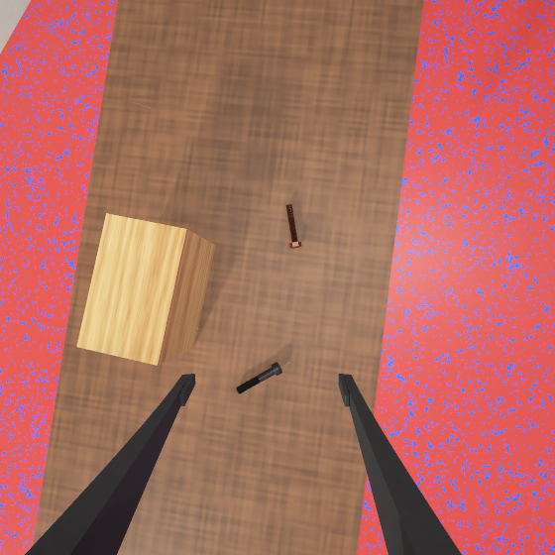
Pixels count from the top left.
Operator: How far is point (272, 237) from where the picture was taken in centimetres?
Robot: 27.0 centimetres
Operator: Taking depth into account, what's the distance between point (241, 152) and the bolt at (260, 378) in centimetres?
Robot: 17.7 centimetres
Operator: Could you estimate how far point (370, 517) is from the camera in centimetres?
Robot: 25.5 centimetres
Operator: Looking at this photo, what's the depth of the bolt at (260, 378) in centimetres?
Robot: 25.8 centimetres
Operator: How far do you reckon the block at (146, 290) is from point (234, 223) in centimetres?
Robot: 9.5 centimetres
Operator: Determine the distance from point (370, 517) to point (184, 171). Answer in centimetres.
Robot: 30.0 centimetres
Operator: Can you tell how far the block at (146, 290) is from the camera in centimetres?
Robot: 20.6 centimetres
